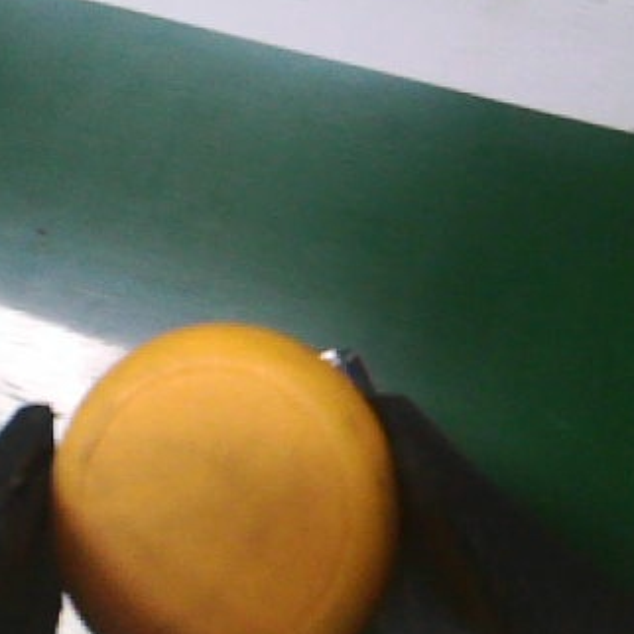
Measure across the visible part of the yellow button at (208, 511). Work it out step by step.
True span: about 3.4 cm
Edge pixels: (56, 511), (394, 511)
Span in pixels = 394 - 56 = 338 px
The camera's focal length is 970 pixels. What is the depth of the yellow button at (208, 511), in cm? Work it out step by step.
Distance from the camera = focal length * true span / span in pixels = 970 * 3.4 / 338 = 9.8 cm
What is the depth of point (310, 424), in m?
0.099
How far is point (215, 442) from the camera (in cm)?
9.9
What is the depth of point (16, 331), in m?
0.223
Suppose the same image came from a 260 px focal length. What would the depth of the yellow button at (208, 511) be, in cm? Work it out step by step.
Distance from the camera = focal length * true span / span in pixels = 260 * 3.4 / 338 = 2.6 cm
